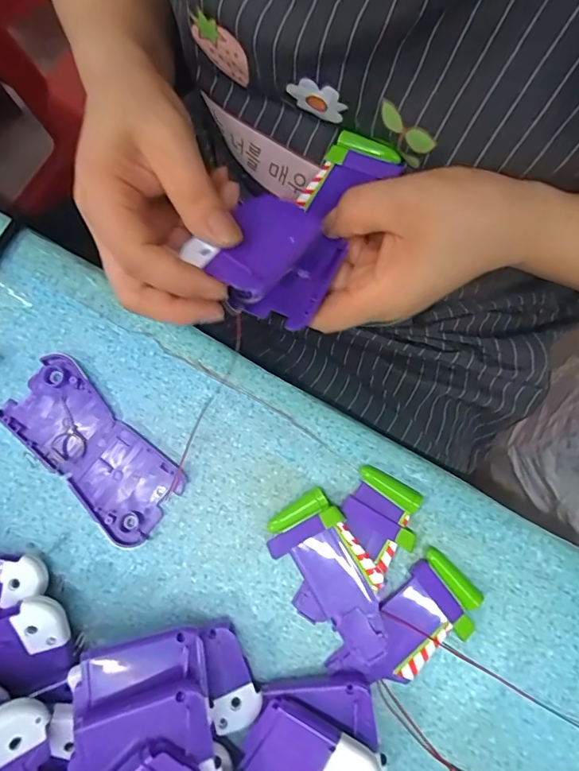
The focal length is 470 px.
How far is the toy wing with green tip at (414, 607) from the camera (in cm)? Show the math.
Endpoints: (435, 548), (328, 668)
True size: about 8.8 cm
Size in pixels = sqrt((435 - 328)^2 + (668 - 548)^2) = 161 px
Depth = focal length * true size / size in pixels = 470 * 8.8 / 161 = 25.7 cm
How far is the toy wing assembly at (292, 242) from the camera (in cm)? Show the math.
Endpoints: (391, 147), (231, 307)
True size: about 12.4 cm
Size in pixels = sqrt((391 - 231)^2 + (307 - 147)^2) = 226 px
Depth = focal length * true size / size in pixels = 470 * 12.4 / 226 = 25.8 cm
